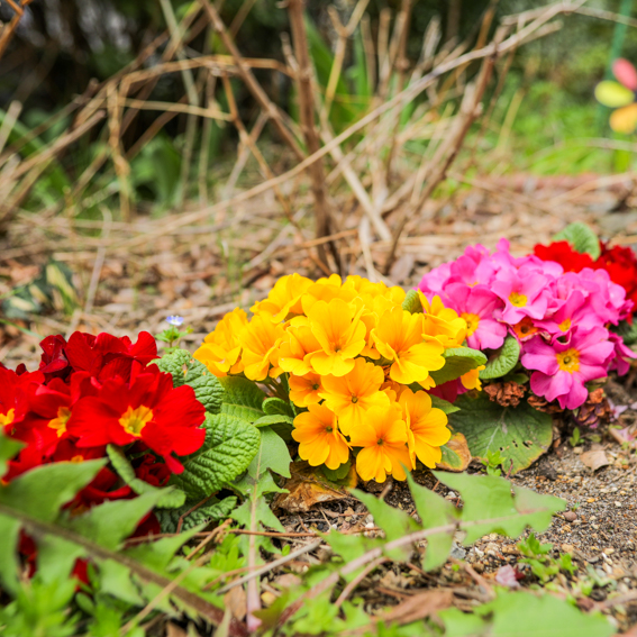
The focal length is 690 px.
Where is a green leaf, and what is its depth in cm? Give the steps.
Position in the image: (500, 506)
Endpoints: (436, 476), (564, 509)
Size in the image = √((564 − 436)² + (509 − 476)²) = 132 px
True size ≈ 5.8 cm
Distance from the camera = focal length × true size / size in the image = 690 × 5.8 / 132 = 30.3 cm
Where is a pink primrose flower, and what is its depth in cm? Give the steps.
Position in the image: (567, 365)
Endpoints: (530, 383), (612, 344)
Size in the image = √((612 − 530)² + (383 − 344)²) = 91 px
True size ≈ 5.2 cm
Distance from the camera = focal length × true size / size in the image = 690 × 5.2 / 91 = 39.4 cm
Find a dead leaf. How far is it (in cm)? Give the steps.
Position in the image: (417, 607)
Endpoints: (375, 621), (452, 594)
Size in the image = √((452 − 375)² + (621 − 594)²) = 82 px
True size ≈ 3.3 cm
Distance from the camera = focal length × true size / size in the image = 690 × 3.3 / 82 = 27.8 cm
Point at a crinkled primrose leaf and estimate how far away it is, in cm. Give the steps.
Position in the image: (502, 430)
Endpoints: (452, 415), (549, 445)
Size in the image = √((549 − 452)² + (445 − 415)²) = 102 px
True size ≈ 6.0 cm
Distance from the camera = focal length × true size / size in the image = 690 × 6.0 / 102 = 40.6 cm
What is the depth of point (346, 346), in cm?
34.4
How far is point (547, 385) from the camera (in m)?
0.395
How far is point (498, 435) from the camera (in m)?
0.403
